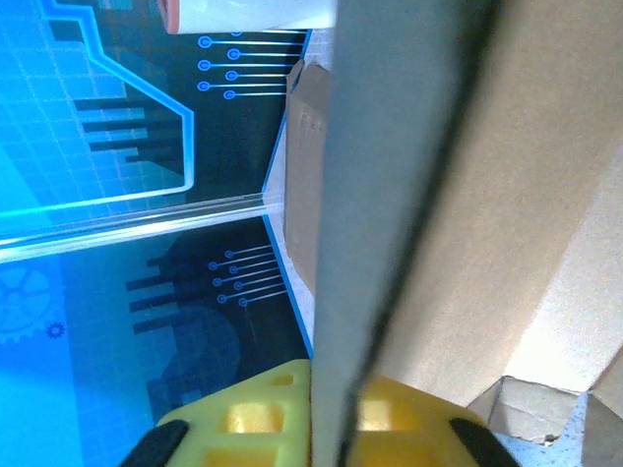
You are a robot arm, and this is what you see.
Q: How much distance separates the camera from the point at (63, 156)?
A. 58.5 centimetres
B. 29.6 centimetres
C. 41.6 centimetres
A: A
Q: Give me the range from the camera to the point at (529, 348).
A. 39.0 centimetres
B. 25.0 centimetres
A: B
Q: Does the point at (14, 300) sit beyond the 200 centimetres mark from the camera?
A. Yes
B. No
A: B
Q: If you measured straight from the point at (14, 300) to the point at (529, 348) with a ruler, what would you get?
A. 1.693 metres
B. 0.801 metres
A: B
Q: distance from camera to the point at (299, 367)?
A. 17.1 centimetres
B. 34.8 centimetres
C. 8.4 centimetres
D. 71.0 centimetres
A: C
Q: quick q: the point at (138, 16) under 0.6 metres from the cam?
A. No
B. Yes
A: B
